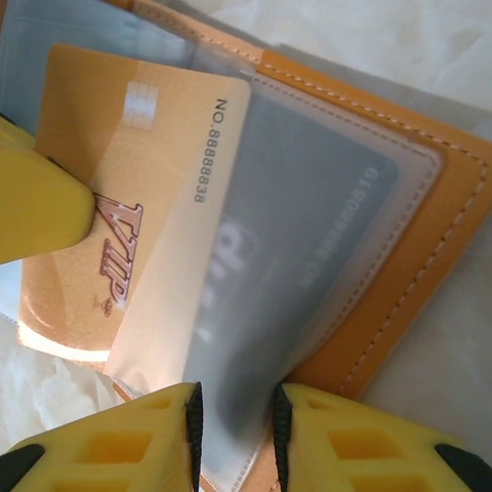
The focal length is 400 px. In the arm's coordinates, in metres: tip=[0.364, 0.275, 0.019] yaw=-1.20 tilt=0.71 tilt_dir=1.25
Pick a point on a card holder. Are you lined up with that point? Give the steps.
Card holder: pixel (448, 196)
Spot straight below the gripper: (243, 401)
Offset right in the picture ≈ 0.042 m
Offset up in the picture ≈ 0.045 m
Picture right, in the arm's axes = (cos(yaw), sin(yaw)) = (cos(-1.20), sin(-1.20)) = (0.362, -0.932)
Picture up, in the arm's axes = (-sin(yaw), cos(yaw)) = (0.932, 0.362)
Move = offset right × picture right + offset up × picture up = 0.042 × (0.362, -0.932) + 0.045 × (0.932, 0.362) = (0.057, -0.023) m
Target = tip + move = (0.364, 0.275) + (0.057, -0.023) = (0.421, 0.252) m
Length of the move = √(0.057² + (-0.023)²) = 0.061 m
Lined up (within 0.02 m)? 0.061 ≥ 0.02, so no
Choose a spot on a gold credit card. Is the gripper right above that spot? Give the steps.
Gold credit card: pixel (155, 154)
Spot straight below the gripper: (243, 401)
Offset right in the picture ≈ -0.022 m
Offset up in the picture ≈ 0.059 m
Picture right, in the arm's axes = (cos(yaw), sin(yaw)) = (cos(-1.20), sin(-1.20)) = (0.362, -0.932)
Picture up, in the arm's axes = (-sin(yaw), cos(yaw)) = (0.932, 0.362)
Move = offset right × picture right + offset up × picture up = -0.022 × (0.362, -0.932) + 0.059 × (0.932, 0.362) = (0.047, 0.042) m
Target = tip + move = (0.364, 0.275) + (0.047, 0.042) = (0.411, 0.317) m
Length of the move = √(0.047² + 0.042²) = 0.063 m
Lined up (within 0.02 m)? 0.063 ≥ 0.02, so no
